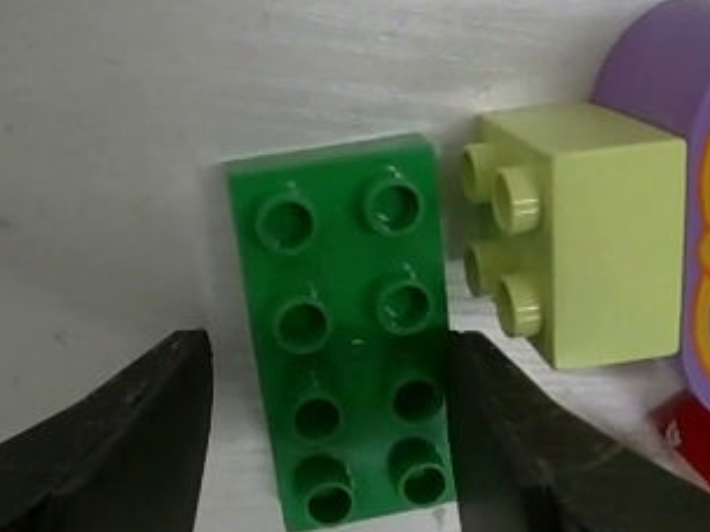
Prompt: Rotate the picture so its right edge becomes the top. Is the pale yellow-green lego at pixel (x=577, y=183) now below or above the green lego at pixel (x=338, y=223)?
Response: Above

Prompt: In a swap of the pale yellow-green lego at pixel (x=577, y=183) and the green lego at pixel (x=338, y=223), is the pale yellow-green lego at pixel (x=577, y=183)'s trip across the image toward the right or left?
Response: Left

